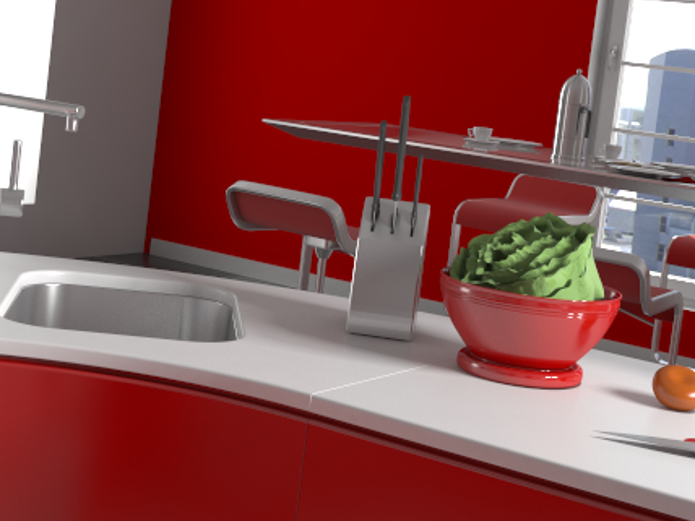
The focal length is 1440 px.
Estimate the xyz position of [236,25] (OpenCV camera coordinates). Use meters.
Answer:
(-0.60, -1.26, 7.64)

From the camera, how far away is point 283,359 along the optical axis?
1752 millimetres

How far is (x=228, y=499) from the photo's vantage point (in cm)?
166

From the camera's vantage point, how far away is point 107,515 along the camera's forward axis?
5.59 feet

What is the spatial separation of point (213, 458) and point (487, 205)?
3941 mm

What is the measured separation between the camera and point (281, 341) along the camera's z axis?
1853mm

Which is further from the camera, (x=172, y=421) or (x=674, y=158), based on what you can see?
(x=674, y=158)

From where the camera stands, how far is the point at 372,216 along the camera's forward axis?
78.1 inches

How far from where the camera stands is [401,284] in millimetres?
1948

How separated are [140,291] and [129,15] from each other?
5.64 metres

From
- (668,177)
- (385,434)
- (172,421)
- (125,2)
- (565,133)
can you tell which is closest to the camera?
(385,434)

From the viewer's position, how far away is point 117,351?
5.53 ft

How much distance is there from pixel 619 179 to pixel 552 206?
154 centimetres

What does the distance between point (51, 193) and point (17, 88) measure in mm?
567

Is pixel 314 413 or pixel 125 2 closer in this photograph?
pixel 314 413

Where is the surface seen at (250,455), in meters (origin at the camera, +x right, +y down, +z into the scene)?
(-0.11, 0.22, 1.64)

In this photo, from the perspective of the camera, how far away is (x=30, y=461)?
1.70m

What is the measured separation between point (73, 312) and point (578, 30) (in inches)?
189

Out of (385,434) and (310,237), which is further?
(310,237)

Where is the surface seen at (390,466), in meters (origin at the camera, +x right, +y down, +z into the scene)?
(0.05, 0.22, 1.55)

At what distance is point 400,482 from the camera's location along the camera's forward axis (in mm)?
1543

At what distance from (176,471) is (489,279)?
44cm

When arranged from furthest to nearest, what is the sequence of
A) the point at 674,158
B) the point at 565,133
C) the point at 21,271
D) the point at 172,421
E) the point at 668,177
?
the point at 674,158, the point at 565,133, the point at 668,177, the point at 21,271, the point at 172,421
